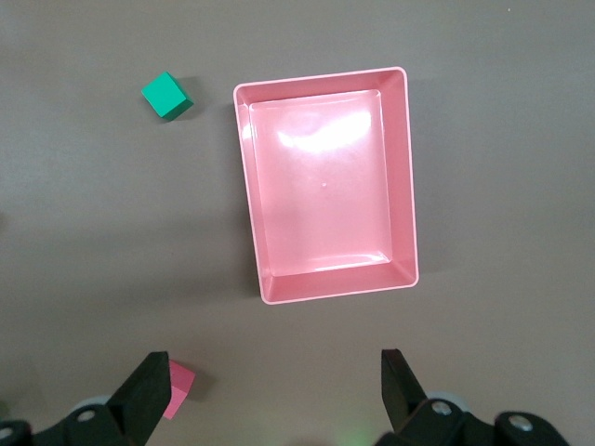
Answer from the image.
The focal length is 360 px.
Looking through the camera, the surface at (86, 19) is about 55.4 centimeters away.
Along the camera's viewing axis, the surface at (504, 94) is 59.8 centimeters out.
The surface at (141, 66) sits 57.0 centimeters from the camera.
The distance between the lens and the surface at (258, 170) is 60.6 centimeters.
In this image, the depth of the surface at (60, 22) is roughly 55.4 centimeters.
